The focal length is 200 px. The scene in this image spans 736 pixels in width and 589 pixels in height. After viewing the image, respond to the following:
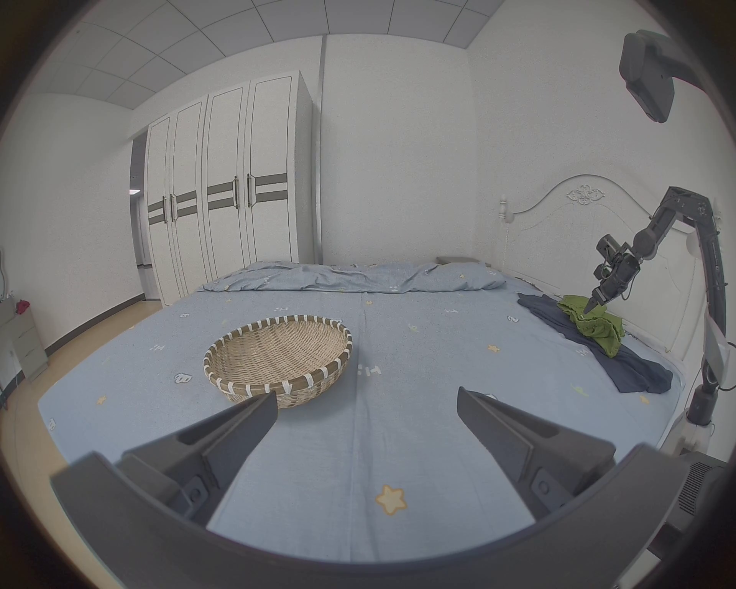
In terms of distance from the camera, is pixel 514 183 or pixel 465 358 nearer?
pixel 465 358

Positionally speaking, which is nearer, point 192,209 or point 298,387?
point 298,387

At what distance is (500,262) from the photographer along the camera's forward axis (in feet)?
4.44

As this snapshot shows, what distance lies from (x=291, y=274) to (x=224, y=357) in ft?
2.08

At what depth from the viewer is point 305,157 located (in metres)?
1.37

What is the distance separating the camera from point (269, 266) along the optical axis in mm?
1095

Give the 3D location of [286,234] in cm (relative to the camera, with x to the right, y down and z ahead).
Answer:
(-57.2, -42.7, 131.4)

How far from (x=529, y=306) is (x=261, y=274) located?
125.7cm

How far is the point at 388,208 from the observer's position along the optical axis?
5.773 ft

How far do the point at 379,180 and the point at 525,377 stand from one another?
1.83m

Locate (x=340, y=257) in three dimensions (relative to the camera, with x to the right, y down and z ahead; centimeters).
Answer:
(-26.0, -35.8, 189.2)

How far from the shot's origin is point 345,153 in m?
1.58

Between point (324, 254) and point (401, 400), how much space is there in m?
1.73

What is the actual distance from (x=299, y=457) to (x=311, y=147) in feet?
6.80

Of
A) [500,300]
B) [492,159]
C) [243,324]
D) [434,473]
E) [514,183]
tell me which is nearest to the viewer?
[434,473]

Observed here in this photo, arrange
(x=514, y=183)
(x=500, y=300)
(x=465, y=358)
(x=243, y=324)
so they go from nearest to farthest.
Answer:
1. (x=465, y=358)
2. (x=243, y=324)
3. (x=500, y=300)
4. (x=514, y=183)

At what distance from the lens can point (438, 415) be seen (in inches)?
11.23

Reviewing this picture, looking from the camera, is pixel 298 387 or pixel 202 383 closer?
pixel 298 387

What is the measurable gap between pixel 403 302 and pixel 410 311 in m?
0.08

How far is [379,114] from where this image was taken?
1447 mm

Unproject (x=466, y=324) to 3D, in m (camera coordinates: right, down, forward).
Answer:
(0.313, 0.093, 0.589)

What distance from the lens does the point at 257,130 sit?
1.04 meters

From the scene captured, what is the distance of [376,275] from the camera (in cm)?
93.1
